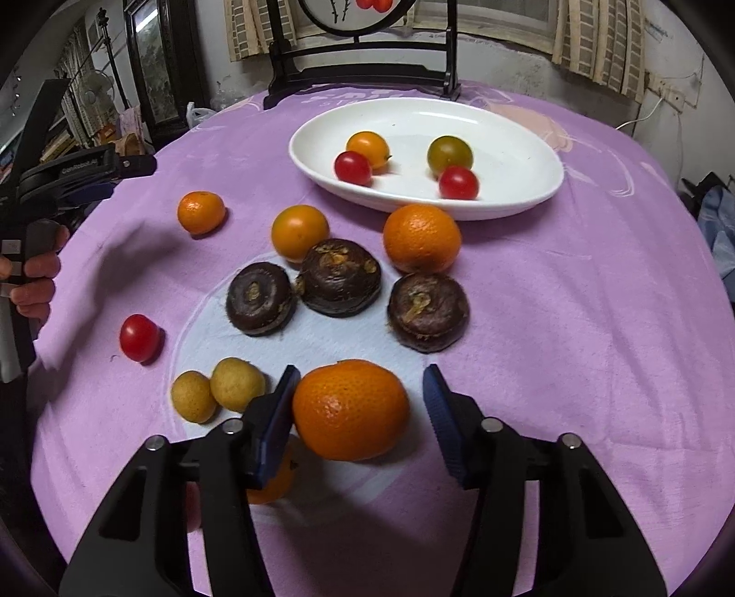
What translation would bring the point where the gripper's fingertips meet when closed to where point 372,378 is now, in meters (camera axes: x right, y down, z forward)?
(0.002, -0.009, -0.031)

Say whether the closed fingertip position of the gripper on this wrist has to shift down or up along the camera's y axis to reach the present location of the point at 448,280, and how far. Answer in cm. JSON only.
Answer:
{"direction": "up", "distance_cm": 4.6}

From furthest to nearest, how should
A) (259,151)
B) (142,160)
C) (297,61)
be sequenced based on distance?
(297,61) > (259,151) > (142,160)

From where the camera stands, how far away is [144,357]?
13.5 centimetres

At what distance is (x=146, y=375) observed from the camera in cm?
13.8

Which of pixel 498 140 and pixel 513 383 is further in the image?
pixel 498 140

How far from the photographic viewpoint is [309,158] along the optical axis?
22.6 cm

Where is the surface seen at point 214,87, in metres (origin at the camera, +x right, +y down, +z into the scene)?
(-0.831, -1.185, 1.065)

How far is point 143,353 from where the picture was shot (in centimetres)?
13.4

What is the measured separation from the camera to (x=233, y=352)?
5.74 inches

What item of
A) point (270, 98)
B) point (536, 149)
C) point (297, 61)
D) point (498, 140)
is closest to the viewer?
point (536, 149)

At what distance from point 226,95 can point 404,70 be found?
1297 millimetres

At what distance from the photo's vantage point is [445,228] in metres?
0.139

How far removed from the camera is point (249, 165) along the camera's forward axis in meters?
0.273

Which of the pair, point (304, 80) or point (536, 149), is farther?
point (304, 80)

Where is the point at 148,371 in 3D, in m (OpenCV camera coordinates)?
(-0.140, 0.046, 0.140)

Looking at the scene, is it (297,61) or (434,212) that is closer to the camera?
(434,212)

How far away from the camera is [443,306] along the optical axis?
5.01 inches

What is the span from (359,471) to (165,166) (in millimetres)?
452

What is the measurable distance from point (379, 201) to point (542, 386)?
0.138 metres

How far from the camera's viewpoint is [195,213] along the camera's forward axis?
0.190m

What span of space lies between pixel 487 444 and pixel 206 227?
234mm

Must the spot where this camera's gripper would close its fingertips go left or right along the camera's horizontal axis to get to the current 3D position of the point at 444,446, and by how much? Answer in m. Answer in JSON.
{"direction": "right", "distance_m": 0.026}

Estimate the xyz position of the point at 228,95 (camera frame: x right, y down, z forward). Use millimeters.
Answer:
(-725, -1098, 1086)

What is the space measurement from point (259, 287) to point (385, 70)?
469 millimetres

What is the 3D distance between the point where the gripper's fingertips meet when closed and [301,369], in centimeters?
3.4

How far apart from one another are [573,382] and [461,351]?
66 millimetres
